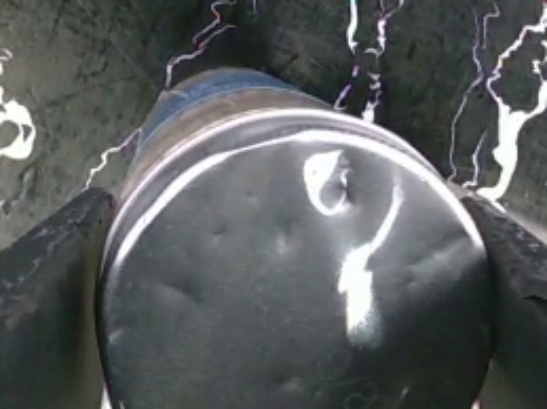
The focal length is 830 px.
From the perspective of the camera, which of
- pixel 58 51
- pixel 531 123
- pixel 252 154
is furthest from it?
pixel 531 123

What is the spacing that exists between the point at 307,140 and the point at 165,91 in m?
0.142

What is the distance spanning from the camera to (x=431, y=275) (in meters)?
0.121

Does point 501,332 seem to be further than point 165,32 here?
No

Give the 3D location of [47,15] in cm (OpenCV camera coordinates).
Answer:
(-6.7, -5.6, 24.2)

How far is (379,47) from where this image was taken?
26.3 centimetres

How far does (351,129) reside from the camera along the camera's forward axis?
0.123m

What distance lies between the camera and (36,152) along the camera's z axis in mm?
250

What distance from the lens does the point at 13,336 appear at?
0.091m

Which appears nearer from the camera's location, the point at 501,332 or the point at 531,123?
the point at 501,332

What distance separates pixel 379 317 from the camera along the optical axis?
12.0 centimetres

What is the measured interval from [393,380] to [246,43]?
15.5cm

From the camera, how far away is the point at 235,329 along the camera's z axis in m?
0.119

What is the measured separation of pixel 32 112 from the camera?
247 millimetres

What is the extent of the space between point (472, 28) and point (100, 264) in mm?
181

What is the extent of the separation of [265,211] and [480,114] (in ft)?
0.579

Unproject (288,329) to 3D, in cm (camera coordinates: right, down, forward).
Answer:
(0.2, 1.7, 11.9)

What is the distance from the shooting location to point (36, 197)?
25.3cm

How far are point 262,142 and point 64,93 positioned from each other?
14.6 centimetres

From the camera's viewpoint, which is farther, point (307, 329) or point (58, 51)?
point (58, 51)

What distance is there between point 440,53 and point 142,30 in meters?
0.097

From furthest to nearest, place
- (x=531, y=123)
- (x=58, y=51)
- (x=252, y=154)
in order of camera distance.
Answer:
(x=531, y=123)
(x=58, y=51)
(x=252, y=154)

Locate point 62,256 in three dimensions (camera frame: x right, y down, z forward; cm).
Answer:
(-2.8, 0.7, 11.2)
